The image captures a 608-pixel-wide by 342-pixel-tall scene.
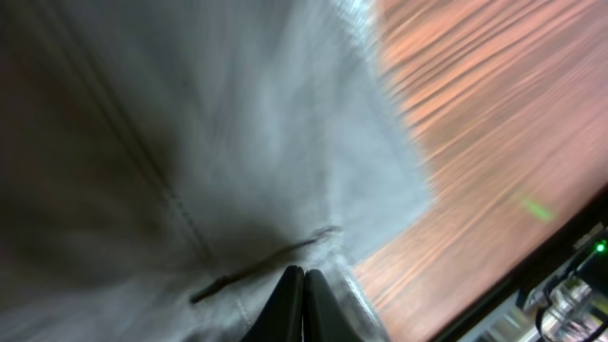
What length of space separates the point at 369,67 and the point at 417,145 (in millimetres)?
54

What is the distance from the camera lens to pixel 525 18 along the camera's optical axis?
0.13 m

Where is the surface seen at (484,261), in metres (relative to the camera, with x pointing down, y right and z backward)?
(0.088, 0.174, -0.299)

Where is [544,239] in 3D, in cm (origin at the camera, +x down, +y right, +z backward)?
(8.2, 29.1, -37.0)

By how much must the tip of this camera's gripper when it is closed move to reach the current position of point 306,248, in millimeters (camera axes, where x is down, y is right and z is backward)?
(2, 1, -50)

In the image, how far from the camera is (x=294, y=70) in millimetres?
94

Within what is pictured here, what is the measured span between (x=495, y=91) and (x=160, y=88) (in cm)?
15.1

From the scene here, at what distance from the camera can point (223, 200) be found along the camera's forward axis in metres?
0.11

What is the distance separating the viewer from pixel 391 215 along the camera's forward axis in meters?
0.17

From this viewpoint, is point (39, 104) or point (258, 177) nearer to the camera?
point (39, 104)

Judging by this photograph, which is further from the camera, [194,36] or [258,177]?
[258,177]

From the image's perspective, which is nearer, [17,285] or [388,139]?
[17,285]

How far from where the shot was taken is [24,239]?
0.271 ft

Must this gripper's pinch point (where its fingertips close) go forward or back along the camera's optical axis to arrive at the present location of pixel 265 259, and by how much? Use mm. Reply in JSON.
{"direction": "forward", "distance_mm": 40}

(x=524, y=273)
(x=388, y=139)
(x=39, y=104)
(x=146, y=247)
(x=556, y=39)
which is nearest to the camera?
(x=39, y=104)

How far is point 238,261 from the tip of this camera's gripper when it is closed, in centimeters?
4.2

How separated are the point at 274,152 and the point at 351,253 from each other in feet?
0.28

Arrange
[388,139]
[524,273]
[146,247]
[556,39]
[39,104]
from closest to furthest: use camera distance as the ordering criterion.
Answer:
[39,104] < [146,247] < [388,139] < [556,39] < [524,273]

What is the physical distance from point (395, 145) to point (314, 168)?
41 millimetres

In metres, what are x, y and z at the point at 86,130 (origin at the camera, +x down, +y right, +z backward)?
(-0.010, -0.054, -0.076)

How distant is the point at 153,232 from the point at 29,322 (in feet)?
0.15

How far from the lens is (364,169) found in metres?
0.14

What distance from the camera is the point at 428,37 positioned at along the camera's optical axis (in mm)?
112

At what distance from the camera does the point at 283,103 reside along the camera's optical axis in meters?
0.10

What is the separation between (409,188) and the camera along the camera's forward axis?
0.16 m

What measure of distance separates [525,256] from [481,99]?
0.31m

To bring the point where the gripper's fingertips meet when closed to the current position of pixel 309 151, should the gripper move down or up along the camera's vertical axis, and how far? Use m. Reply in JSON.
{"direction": "up", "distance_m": 0.041}
